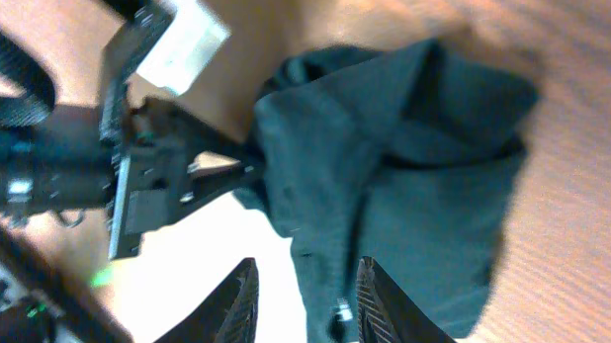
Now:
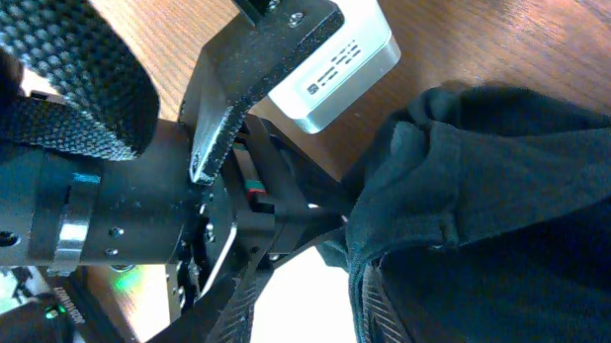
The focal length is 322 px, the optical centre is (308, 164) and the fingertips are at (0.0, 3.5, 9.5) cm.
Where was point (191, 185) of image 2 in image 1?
[103, 144]
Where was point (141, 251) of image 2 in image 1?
[77, 195]
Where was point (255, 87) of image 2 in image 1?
[125, 67]
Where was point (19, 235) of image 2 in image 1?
out of view
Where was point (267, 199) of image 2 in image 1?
[150, 140]
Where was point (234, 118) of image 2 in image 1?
[118, 89]
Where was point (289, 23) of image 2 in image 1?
[141, 25]
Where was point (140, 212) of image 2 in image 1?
[68, 165]
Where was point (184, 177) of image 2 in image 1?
[98, 141]
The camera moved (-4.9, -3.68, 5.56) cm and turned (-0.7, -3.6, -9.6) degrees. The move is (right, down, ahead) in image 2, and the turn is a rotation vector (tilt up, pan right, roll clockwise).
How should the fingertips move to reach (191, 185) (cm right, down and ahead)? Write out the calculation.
Same point in image 1: (103, 144)
Lens distortion: small
Without the rotation = (103, 144) rotated by (0.7, 3.6, 9.6) degrees = (136, 110)
Disparity in y = 110 − 185 = -75 px
Pixels from centre = 110 − 164 = -54 px
Depth = (focal length × move down − pixels from centre × move ahead) / disparity = (322 × (-3.68) − (-54) × 5.56) / (-75) = (-1184.96 − (-300.24)) / (-75) = -884.72 / (-75) = 11.8 cm
Right of the camera = (x − centre x) × depth / focal length = (191 − 308) × 11.8 / 322 = -4.3 cm
Down from the camera = (y − centre y) × depth / focal length = (185 − 164) × 11.8 / 322 = 0.8 cm
From the fingertips = (right, down, depth) − fingertips = (-4.3, 0.8, 11.8) − (0.0, 3.5, 9.5) = (-4.3, -2.7, 2.3) cm
Between the fingers? no
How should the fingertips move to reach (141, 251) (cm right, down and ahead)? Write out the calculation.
Same point in image 1: (77, 195)
Lens distortion: small
Without the rotation = (77, 195) rotated by (0.7, 3.6, 9.6) degrees = (105, 154)
Disparity in y = 154 − 251 = -97 px
Pixels from centre = 154 − 164 = -10 px
Depth = (focal length × move down − pixels from centre × move ahead) / disparity = (322 × (-3.68) − (-10) × 5.56) / (-97) = (-1184.96 − (-55.6)) / (-97) = -1129.36 / (-97) = 11.6 cm
Right of the camera = (x − centre x) × depth / focal length = (141 − 308) × 11.6 / 322 = -6.0 cm
Down from the camera = (y − centre y) × depth / focal length = (251 − 164) × 11.6 / 322 = 3.1 cm
From the fingertips = (right, down, depth) − fingertips = (-6.0, 3.1, 11.6) − (0.0, 3.5, 9.5) = (-6.0, -0.4, 2.1) cm
Between the fingers? no
